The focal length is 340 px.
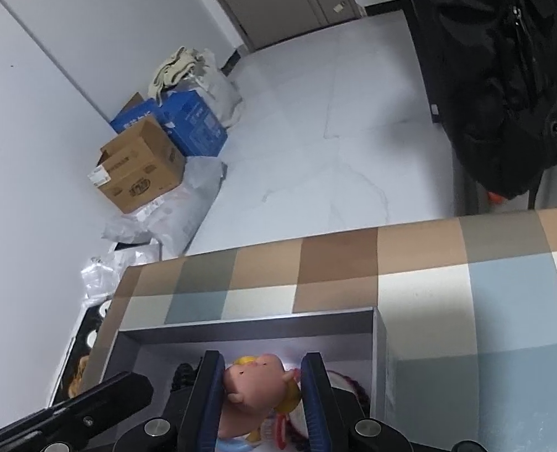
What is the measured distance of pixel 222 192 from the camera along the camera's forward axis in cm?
119.8

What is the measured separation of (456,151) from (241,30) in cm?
227.8

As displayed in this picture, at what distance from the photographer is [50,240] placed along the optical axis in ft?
3.077

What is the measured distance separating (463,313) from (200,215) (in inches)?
39.76

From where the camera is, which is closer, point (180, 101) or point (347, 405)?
point (347, 405)

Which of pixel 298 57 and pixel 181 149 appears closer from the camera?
pixel 181 149

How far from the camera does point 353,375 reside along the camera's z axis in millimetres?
186

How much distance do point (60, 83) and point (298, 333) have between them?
132.7 centimetres

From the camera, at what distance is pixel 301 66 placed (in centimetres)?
171.1

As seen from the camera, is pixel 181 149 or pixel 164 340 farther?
pixel 181 149

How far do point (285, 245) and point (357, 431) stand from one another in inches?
8.72

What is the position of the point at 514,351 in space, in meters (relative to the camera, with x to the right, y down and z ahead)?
(0.136, 0.066, 0.151)

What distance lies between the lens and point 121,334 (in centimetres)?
21.8

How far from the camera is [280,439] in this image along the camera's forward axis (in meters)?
0.168

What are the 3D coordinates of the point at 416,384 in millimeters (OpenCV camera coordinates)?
(81, 88, 169)

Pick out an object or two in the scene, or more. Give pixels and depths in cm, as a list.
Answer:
- box (244,325): 17.9 cm
- small doll charm (255,382): 10.2 cm

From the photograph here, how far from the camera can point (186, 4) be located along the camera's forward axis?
1.814 meters

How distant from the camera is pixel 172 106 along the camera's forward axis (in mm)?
1248
